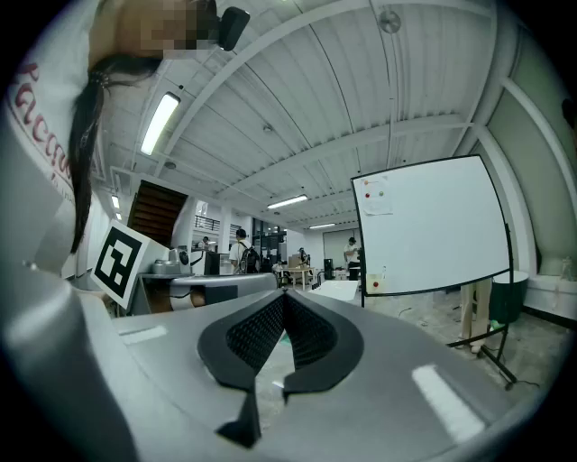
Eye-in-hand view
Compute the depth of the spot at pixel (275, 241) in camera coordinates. 485.6 cm, roughly.
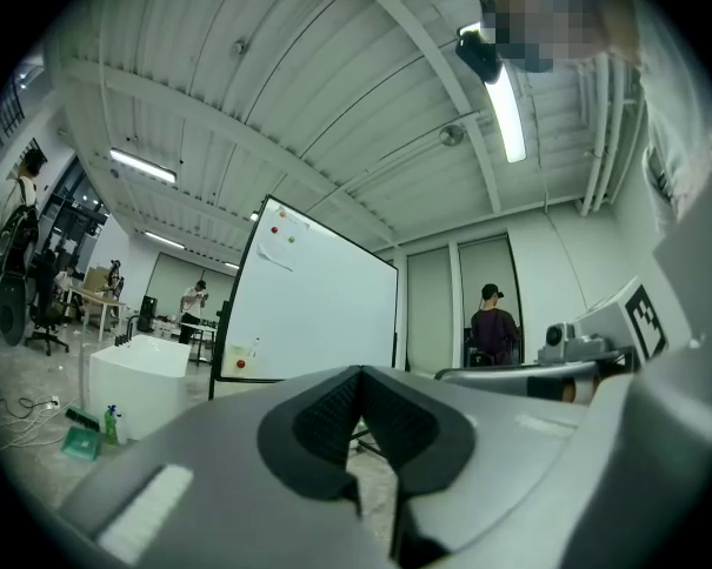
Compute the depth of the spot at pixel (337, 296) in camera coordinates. 102.6 cm, roughly.
